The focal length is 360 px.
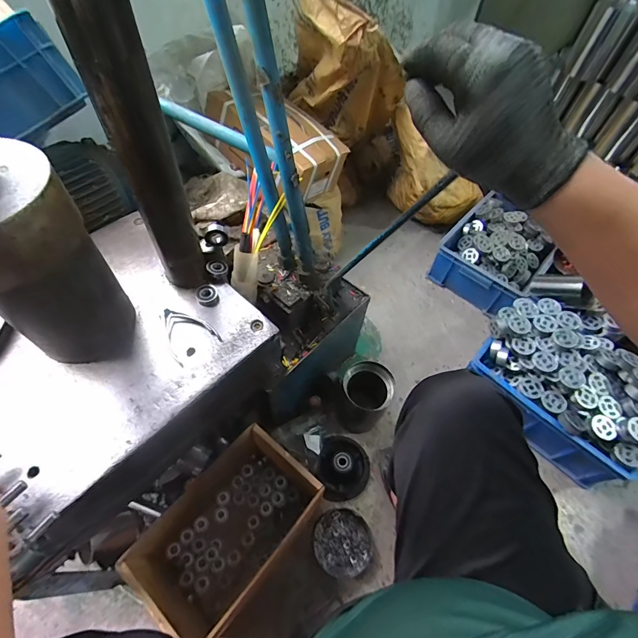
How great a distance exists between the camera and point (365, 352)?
108.3cm

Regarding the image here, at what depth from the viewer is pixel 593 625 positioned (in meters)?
0.257

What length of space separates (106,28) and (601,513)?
1272 mm

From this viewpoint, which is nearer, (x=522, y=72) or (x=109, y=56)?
(x=522, y=72)

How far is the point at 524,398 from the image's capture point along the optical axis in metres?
0.865

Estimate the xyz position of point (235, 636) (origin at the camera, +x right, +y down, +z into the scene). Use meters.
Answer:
(-0.162, 0.611, 0.699)

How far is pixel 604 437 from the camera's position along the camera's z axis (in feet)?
2.653

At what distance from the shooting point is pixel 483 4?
6.940 ft

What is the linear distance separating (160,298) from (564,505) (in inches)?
40.17

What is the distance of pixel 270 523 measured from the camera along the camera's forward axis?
30.52 inches

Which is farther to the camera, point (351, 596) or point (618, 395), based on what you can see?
point (618, 395)

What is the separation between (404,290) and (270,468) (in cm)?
71.3

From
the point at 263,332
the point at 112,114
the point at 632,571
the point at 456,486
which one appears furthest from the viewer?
the point at 632,571

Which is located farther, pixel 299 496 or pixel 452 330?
pixel 452 330

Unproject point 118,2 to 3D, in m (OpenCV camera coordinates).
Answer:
(-0.171, -0.269, 0.309)

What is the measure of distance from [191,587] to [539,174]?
34.53 inches

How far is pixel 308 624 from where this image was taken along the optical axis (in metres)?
0.726

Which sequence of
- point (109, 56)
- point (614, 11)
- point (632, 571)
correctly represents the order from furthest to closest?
point (614, 11)
point (632, 571)
point (109, 56)

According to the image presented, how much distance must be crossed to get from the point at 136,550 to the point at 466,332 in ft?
3.275

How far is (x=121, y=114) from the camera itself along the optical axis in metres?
0.366

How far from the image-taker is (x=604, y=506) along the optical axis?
89.2 centimetres

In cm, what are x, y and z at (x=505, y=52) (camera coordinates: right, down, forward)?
(12.7, -18.2, 24.7)

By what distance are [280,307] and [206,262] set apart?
16.6 centimetres
